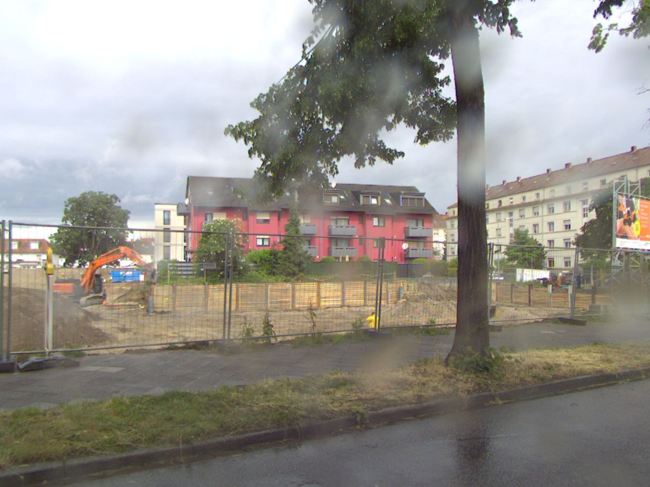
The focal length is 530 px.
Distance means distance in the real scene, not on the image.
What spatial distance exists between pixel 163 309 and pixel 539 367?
38.1 metres

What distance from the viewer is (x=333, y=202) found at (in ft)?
235

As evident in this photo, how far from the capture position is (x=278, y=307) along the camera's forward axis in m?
47.5

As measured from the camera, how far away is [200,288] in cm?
4512

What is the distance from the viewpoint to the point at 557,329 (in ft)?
42.1

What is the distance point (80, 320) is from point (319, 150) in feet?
90.4

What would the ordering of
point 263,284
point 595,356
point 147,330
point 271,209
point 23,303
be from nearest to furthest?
point 595,356, point 23,303, point 147,330, point 263,284, point 271,209

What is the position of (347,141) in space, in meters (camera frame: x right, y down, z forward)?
(0.31, -1.43, 7.86)

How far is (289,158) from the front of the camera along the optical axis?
23.5 ft

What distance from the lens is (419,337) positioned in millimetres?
10629

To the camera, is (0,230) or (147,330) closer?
(0,230)

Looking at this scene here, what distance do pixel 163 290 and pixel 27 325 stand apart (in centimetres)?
1825

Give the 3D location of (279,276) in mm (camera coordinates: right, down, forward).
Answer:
(-4507, 3062, 51755)

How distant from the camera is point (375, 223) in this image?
7292 cm

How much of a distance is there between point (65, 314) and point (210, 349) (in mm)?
22598

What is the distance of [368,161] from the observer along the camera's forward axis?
31.0 ft

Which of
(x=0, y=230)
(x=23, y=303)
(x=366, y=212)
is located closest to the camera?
(x=0, y=230)

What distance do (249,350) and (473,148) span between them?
4.64 meters

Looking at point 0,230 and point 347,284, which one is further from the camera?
point 347,284

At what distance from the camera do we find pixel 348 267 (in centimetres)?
5890

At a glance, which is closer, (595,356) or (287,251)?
(595,356)

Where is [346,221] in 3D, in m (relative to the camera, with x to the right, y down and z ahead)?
(2.72, -2.76, 70.79)

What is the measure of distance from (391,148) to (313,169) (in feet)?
6.63
